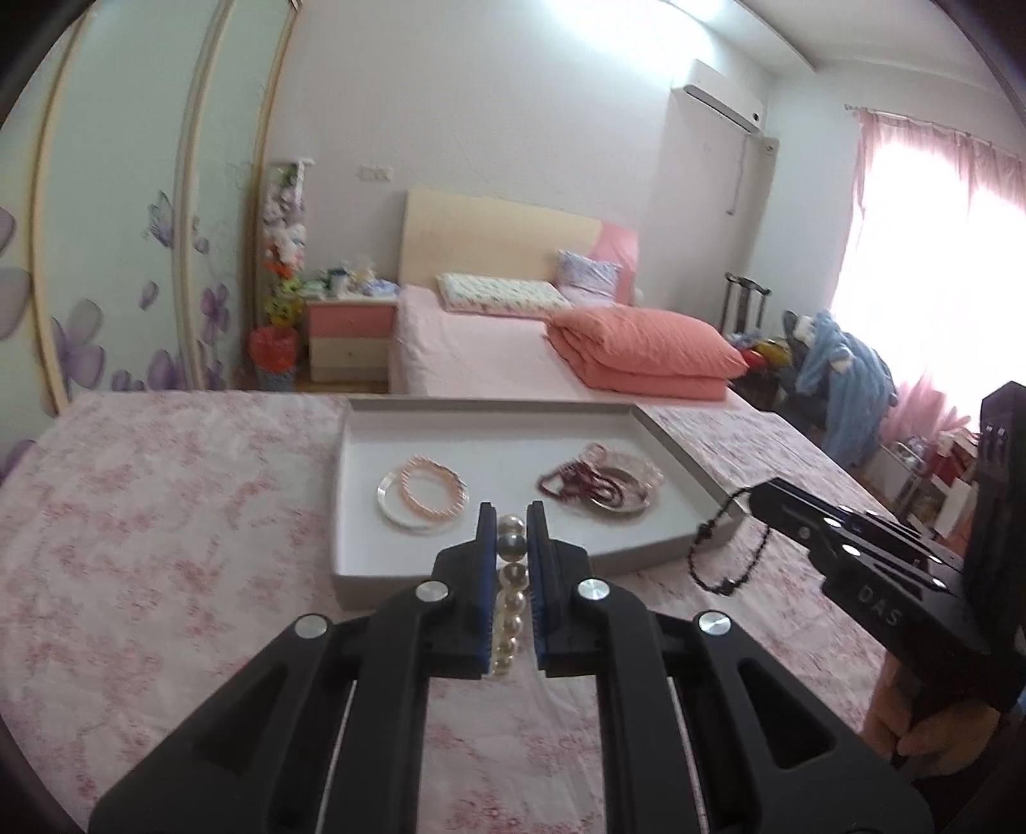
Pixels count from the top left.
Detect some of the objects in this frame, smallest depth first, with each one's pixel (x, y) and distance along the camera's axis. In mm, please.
1. dark red bracelet: [580, 480]; 344 mm
2. white tray: [501, 450]; 385 mm
3. pillow: [645, 342]; 1301 mm
4. pink folded quilt: [594, 374]; 1349 mm
5. bed: [435, 352]; 1387 mm
6. red trash can: [274, 351]; 1666 mm
7. nightstand: [349, 337]; 1863 mm
8. pillow: [539, 299]; 1935 mm
9. pillow: [584, 281]; 2238 mm

